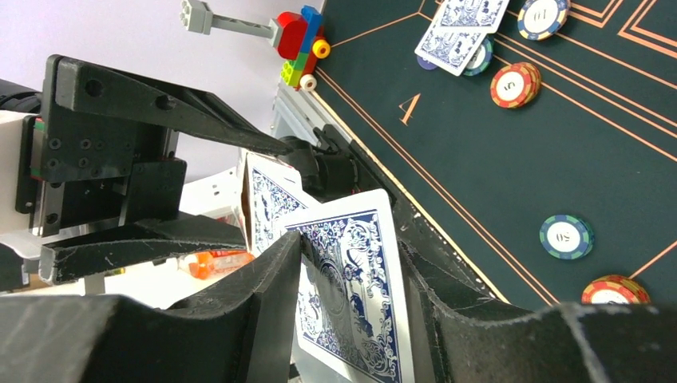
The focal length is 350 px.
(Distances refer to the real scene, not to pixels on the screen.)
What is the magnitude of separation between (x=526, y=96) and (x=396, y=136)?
0.182m

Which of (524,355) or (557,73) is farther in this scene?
(557,73)

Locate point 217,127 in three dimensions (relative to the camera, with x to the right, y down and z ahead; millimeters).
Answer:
(-75, -40, 203)

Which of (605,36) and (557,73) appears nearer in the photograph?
(605,36)

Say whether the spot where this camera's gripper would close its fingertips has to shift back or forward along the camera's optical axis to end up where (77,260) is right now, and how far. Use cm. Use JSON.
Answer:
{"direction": "forward", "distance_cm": 3.1}

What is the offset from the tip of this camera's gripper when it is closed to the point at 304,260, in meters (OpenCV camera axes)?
(-0.016, 0.002, 0.002)

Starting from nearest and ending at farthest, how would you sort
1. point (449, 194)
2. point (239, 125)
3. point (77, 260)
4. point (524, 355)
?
point (524, 355)
point (77, 260)
point (239, 125)
point (449, 194)

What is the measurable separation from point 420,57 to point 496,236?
0.230 metres

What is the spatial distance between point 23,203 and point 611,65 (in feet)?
1.324

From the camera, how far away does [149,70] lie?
1.892 feet

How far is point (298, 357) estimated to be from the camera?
0.742 meters

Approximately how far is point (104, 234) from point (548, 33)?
366 mm

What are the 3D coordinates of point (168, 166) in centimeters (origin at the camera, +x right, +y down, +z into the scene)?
(-11.3, -1.9, 22.0)

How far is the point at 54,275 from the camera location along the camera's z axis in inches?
6.78

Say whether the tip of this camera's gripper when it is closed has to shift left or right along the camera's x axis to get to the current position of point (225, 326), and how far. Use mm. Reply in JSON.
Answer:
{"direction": "left", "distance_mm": 17}

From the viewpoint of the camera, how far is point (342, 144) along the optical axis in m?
0.560

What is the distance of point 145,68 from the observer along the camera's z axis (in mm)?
571

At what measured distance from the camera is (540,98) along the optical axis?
32.0cm

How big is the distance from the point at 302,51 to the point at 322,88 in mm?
68

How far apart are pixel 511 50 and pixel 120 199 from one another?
1.172 ft

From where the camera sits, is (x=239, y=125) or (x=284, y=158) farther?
(x=284, y=158)

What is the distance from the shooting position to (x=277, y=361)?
0.097 m

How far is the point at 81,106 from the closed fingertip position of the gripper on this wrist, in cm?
13.7

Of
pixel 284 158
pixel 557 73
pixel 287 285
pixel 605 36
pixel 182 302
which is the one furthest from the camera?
pixel 284 158

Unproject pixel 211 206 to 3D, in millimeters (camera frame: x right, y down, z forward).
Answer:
(-174, 13, 451)

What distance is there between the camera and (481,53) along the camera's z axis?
0.346 meters

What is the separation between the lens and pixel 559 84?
307 millimetres
